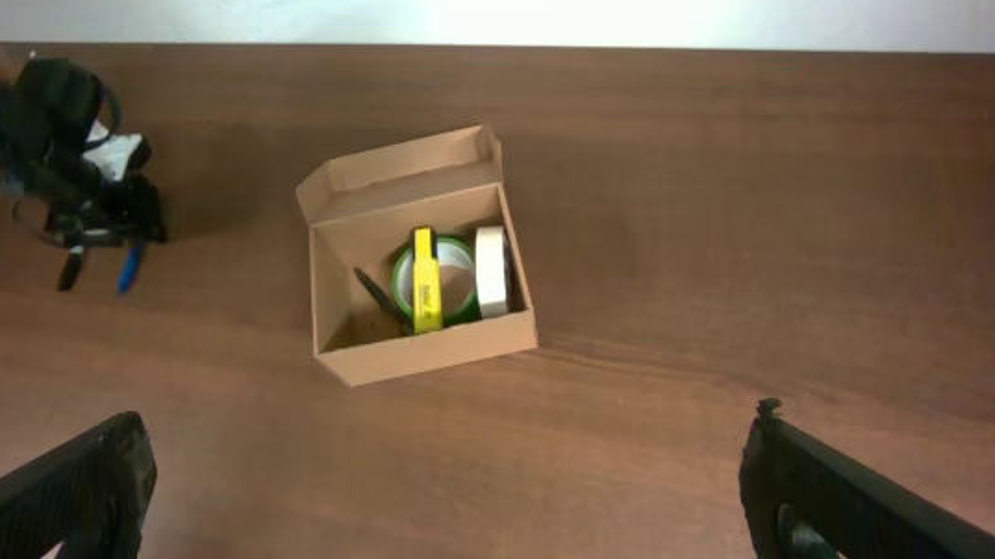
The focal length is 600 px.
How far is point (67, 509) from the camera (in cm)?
7.5
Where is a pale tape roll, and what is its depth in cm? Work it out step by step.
Position in the image: (488, 237)
Endpoints: (488, 228), (493, 317)
Size in pixels = √((493 − 488)² + (317 − 228)²) = 89 px
Actual size ≈ 8.3 cm
Distance = focal length × actual size / size in pixels = 600 × 8.3 / 89 = 56.0 cm
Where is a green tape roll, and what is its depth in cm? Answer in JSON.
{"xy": [456, 254], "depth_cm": 59.7}
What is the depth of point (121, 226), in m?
0.636
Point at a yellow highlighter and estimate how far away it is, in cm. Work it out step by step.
Position in the image: (427, 278)
Endpoints: (428, 228), (428, 330)
Size in pixels = 330 − 228 = 102 px
Actual size ≈ 10.0 cm
Distance = focal length × actual size / size in pixels = 600 × 10.0 / 102 = 58.8 cm
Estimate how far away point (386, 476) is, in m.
0.554
